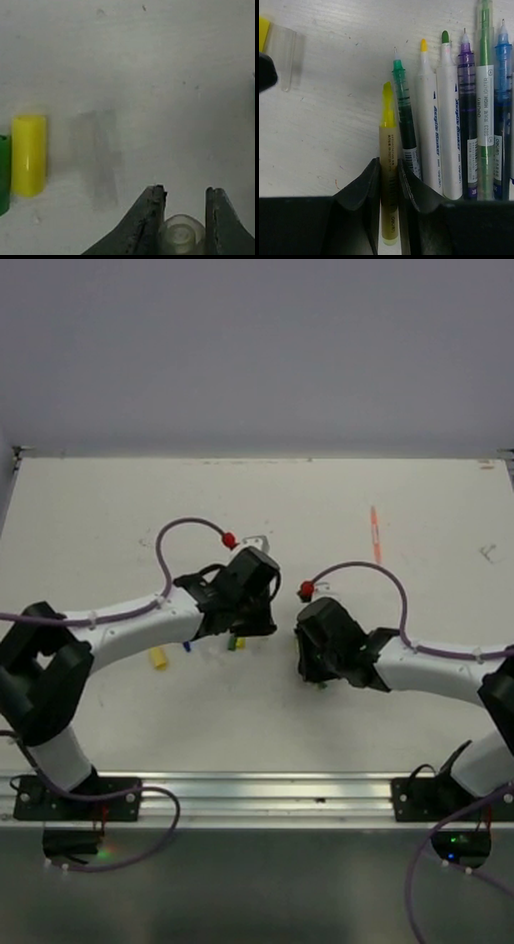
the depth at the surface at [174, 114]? 8.3 in.
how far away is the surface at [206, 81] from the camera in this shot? 8.2 in.
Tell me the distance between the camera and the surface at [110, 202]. 8.5 in.
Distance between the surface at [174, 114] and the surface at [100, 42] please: 1.7 in.
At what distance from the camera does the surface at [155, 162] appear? 8.5 in.
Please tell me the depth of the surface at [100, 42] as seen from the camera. 7.7 in.
